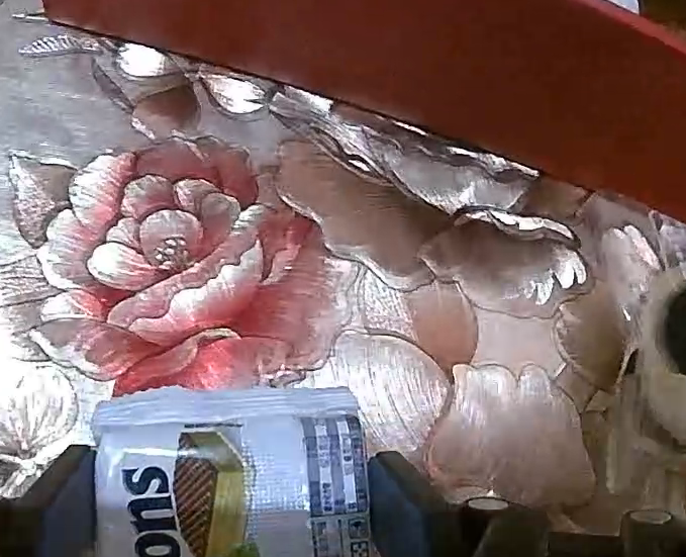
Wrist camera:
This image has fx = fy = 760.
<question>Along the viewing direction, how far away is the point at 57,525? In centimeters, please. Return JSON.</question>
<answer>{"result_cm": 10.6}</answer>
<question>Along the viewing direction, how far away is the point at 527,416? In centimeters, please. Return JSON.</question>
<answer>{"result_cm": 19.8}</answer>
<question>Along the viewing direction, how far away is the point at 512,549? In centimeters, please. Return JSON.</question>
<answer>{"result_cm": 9.0}</answer>
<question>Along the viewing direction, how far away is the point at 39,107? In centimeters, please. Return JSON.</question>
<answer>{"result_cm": 18.4}</answer>
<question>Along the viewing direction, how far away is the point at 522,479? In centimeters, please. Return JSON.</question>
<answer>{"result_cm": 19.0}</answer>
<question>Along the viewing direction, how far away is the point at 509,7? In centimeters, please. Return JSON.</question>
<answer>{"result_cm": 17.1}</answer>
